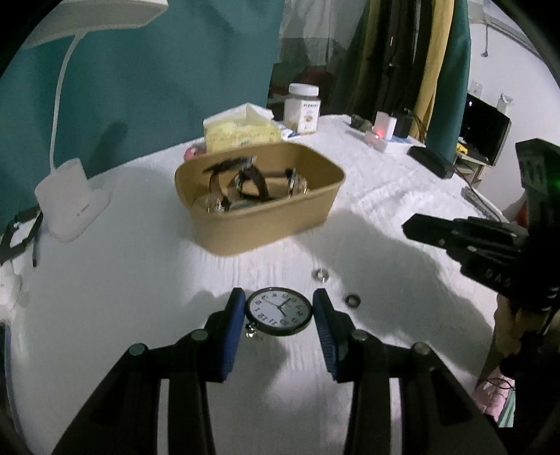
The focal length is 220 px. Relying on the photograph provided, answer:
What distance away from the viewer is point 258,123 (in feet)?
1.013

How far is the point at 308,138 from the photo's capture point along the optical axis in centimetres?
42.5

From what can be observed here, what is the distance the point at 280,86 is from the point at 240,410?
4.926ft

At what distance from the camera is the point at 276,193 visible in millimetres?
262

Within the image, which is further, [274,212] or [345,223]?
[345,223]

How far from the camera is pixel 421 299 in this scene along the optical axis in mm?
173

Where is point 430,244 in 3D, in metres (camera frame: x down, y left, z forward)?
(0.005, -0.124, 0.143)

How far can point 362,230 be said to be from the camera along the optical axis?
234 millimetres

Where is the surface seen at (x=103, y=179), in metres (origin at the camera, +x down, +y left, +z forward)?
(-0.107, 0.318, 0.285)

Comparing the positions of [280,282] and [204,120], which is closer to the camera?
[280,282]

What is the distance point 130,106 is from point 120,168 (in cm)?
12.2

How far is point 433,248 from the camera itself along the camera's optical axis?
0.223 m

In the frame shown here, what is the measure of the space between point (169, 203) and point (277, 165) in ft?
0.494

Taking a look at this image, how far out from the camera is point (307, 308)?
0.370 ft

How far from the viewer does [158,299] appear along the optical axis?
0.516ft

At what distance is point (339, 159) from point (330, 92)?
1167 millimetres

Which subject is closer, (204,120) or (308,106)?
(204,120)
